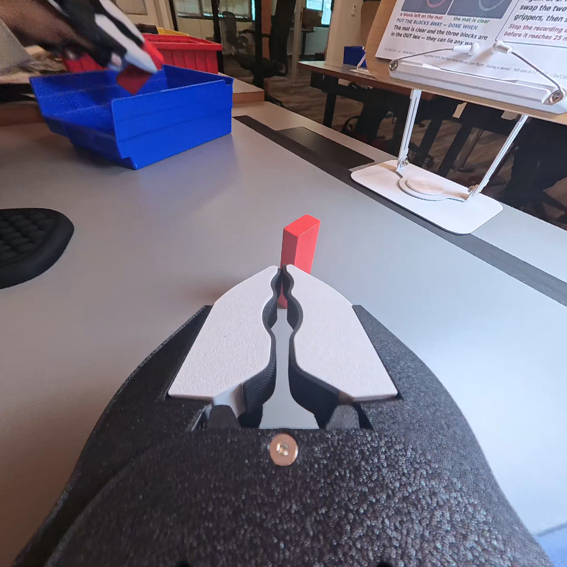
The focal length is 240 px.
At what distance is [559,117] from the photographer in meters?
0.25

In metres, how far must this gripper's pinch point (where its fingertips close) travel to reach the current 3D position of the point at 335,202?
0.28

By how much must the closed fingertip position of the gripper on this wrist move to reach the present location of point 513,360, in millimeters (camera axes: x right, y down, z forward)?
(209, 78, 72)

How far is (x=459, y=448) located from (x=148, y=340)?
0.22 m

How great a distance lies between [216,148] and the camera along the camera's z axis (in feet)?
1.66

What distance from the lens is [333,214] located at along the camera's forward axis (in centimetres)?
36.0

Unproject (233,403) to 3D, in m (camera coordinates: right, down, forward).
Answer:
(-0.014, 0.033, 0.066)

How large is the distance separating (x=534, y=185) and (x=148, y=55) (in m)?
2.14

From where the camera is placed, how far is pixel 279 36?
2.82 meters

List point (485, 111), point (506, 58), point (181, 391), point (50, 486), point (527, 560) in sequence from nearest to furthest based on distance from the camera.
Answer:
point (527, 560) < point (181, 391) < point (50, 486) < point (506, 58) < point (485, 111)

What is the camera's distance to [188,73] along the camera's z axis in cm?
54.1

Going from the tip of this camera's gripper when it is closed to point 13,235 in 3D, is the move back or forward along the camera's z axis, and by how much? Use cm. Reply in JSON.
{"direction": "forward", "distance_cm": 11.3}

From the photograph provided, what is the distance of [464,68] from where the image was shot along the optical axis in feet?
0.95

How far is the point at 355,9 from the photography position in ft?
12.62

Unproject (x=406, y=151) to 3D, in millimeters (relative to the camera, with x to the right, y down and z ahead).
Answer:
(230, -249, 447)

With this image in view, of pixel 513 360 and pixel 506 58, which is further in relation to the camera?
pixel 506 58

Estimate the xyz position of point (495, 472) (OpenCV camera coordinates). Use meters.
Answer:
(0.143, 0.127, 0.160)

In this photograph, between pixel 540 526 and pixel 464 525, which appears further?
pixel 540 526

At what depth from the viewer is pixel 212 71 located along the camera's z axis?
736mm

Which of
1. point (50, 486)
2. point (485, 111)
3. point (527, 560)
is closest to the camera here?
point (527, 560)

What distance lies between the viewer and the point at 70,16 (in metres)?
0.30

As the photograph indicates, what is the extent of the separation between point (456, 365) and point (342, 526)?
22.4 centimetres

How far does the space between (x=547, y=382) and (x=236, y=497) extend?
289 millimetres

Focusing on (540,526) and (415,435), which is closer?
(415,435)

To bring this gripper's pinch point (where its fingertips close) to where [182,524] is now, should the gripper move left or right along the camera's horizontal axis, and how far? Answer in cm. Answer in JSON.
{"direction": "left", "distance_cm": 1.7}

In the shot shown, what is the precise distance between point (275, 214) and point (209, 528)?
1.130 feet

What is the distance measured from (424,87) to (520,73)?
0.10m
